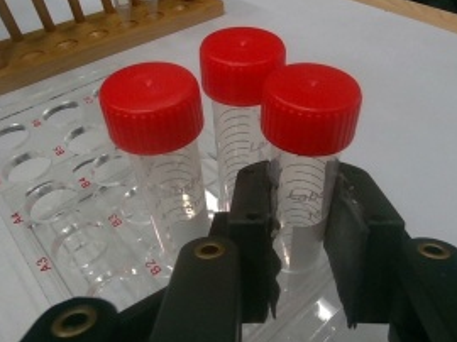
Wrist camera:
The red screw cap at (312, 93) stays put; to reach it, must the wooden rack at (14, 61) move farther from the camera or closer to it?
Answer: Closer
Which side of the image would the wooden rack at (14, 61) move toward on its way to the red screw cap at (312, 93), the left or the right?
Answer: Right
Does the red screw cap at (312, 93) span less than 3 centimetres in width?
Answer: Yes
